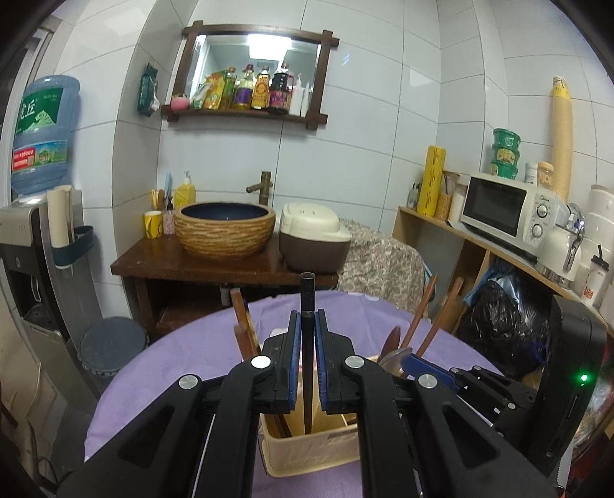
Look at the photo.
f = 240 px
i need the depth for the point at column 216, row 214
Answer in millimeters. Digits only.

924

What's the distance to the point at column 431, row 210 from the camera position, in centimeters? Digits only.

105.2

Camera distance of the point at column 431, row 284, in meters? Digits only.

0.220

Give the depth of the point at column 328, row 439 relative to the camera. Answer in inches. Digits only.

5.8

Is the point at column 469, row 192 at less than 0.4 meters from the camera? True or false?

false

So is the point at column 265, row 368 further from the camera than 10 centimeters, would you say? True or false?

false

